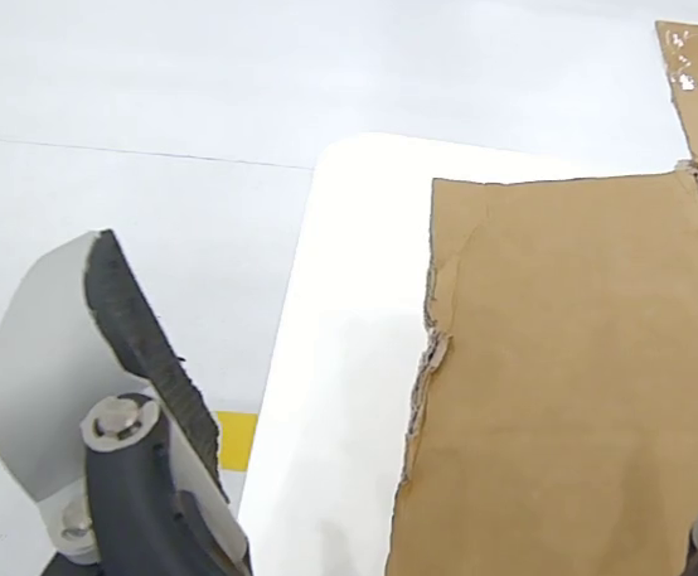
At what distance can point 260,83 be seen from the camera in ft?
5.021

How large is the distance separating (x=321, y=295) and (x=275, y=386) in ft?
0.221

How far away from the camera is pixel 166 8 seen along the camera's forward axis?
1.697 metres

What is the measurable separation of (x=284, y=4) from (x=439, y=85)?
53.8 centimetres

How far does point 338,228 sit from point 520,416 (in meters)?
0.241

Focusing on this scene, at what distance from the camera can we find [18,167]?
4.380 feet

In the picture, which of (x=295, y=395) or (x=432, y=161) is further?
(x=432, y=161)

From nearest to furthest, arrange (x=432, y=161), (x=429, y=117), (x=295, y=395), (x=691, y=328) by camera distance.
(x=691, y=328) → (x=295, y=395) → (x=432, y=161) → (x=429, y=117)

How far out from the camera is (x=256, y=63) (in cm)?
157.8

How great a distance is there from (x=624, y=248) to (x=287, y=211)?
43.07 inches

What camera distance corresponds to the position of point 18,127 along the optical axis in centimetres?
139.9

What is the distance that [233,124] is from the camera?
143.9cm

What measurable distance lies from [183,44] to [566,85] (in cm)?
104.8

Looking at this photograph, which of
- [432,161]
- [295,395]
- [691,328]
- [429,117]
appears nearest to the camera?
[691,328]

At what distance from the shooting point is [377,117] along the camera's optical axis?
1.481m

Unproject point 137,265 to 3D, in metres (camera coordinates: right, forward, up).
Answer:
(-0.393, 1.207, 0.044)

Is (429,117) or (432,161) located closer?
(432,161)

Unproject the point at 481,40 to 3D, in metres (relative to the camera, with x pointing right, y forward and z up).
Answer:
(0.390, 1.724, 0.738)

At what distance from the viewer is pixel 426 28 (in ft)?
5.697

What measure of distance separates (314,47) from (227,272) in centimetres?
76.9

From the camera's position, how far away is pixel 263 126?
1441 millimetres

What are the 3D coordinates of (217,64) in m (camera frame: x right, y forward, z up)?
(-0.334, 1.565, 0.566)
